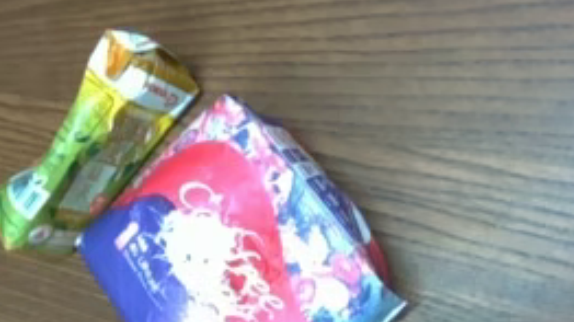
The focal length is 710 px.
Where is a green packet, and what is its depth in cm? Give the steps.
Pixel: (139, 90)
Endpoints: (14, 248), (162, 49)
Span in the image = sqrt((162 - 14)^2 + (248 - 49)^2) = 248 px
Real span: about 13.7 cm
Distance from the camera = focal length * real span / span in the image = 710 * 13.7 / 248 = 39.2 cm
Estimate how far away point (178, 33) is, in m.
0.425
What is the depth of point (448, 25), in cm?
35.9
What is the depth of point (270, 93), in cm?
39.7
